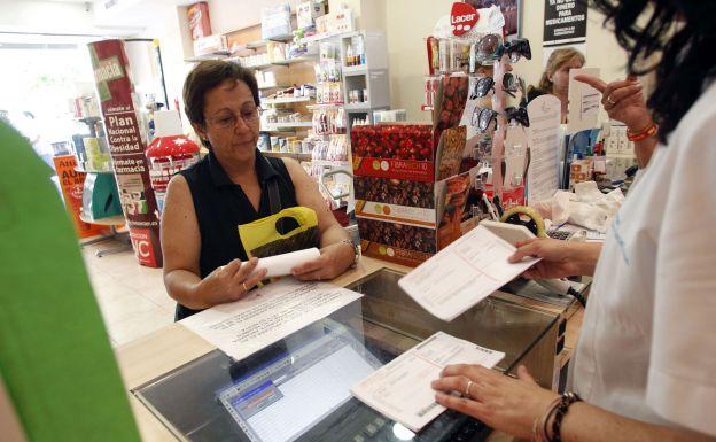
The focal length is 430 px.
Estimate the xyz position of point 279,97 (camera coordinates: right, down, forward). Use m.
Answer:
(-1.12, -1.77, 6.20)

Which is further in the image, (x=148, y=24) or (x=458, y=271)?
(x=148, y=24)

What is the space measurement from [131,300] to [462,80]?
12.9 feet

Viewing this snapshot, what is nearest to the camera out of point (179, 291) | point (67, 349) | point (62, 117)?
point (67, 349)

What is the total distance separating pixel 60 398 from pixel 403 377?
2.20 ft

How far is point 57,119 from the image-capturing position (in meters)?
8.33

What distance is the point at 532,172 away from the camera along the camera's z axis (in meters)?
2.02

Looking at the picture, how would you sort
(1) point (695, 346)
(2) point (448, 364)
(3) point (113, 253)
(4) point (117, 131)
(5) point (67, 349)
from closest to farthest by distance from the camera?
(5) point (67, 349) < (1) point (695, 346) < (2) point (448, 364) < (4) point (117, 131) < (3) point (113, 253)

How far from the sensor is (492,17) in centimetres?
225

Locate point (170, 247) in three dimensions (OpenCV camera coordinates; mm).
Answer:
(-686, 96, 1585)

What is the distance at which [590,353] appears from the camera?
66 centimetres

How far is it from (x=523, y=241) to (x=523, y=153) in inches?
36.2

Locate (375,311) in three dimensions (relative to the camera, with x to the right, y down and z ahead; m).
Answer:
(0.05, 0.26, 1.24)

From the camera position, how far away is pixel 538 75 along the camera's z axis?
162 inches

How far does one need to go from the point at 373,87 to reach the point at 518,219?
375 centimetres

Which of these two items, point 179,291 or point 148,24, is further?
point 148,24

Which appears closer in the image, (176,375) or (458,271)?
(176,375)

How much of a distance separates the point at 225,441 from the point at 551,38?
430cm

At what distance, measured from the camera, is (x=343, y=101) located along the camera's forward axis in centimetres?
500

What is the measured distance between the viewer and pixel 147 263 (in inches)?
194

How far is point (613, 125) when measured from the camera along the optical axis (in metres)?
3.04

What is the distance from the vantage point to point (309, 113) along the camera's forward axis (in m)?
6.38

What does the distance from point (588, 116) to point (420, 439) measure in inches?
80.6
